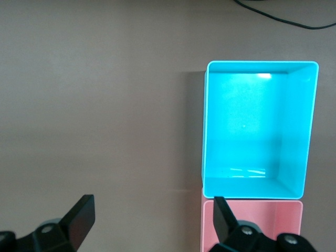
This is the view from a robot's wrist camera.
- Please estimate how far the surface at <163, 91> lies from the blue bin located at <257, 131>. (Unit: metres) Tell me briefly.
- Straight line: 0.279 meters.
- Please estimate how far the surface at <110, 174> lies from the surface at <86, 63>. (Unit: metres) Tell me briefly.
- Straight line: 0.314 meters.
- Please estimate how far the surface at <174, 23> lies from the surface at <264, 42>. (Unit: metres) Tell me briefly.
- Straight line: 0.239 meters.
- Please estimate how far the surface at <9, 149> lies from the surface at <200, 86>. (Unit: metres) Tell me briefly.
- Straight line: 0.576 meters.
- What's the range from the camera to the blue bin located at <257, 131>, in metres? Answer in a sentence.
- It's 0.556 meters away.
